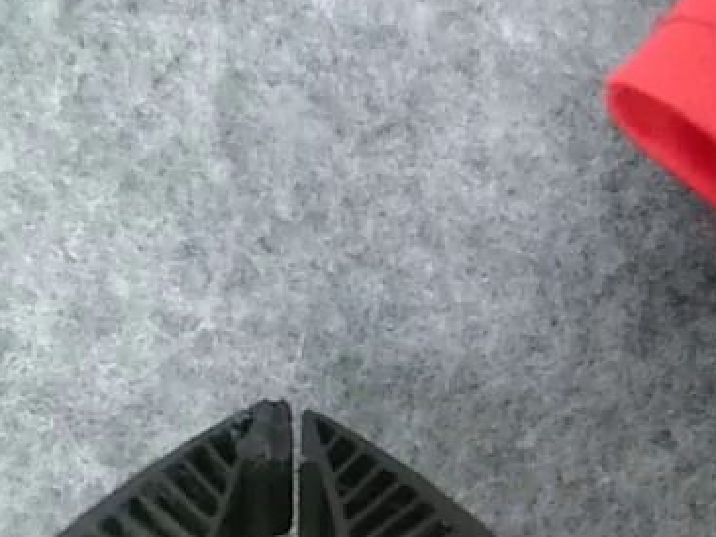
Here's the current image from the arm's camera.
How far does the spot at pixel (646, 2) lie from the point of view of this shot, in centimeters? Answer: 14.8 cm.
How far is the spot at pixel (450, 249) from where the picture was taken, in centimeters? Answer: 14.2 cm.
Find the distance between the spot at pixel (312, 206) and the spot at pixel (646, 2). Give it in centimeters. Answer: 6.5 cm.
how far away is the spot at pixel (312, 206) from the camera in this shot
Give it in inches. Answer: 5.6 in.
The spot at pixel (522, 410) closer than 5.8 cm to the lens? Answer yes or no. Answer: No.
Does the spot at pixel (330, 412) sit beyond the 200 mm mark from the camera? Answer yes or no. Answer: No.
